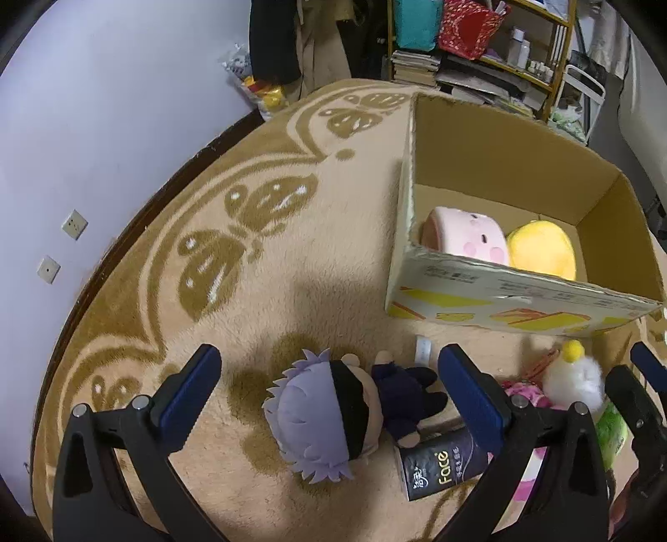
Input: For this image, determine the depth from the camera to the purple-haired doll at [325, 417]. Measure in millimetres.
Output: It's about 123 millimetres away.
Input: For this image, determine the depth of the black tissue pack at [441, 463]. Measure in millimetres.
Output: It's about 124 millimetres away.
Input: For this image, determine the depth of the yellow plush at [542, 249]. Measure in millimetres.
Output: It's about 159 millimetres away.
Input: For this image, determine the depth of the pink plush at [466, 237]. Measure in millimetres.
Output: It's about 146 millimetres away.
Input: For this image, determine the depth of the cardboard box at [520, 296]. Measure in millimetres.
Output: It's about 112 millimetres away.
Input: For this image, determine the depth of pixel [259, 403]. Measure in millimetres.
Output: It's about 171 millimetres away.
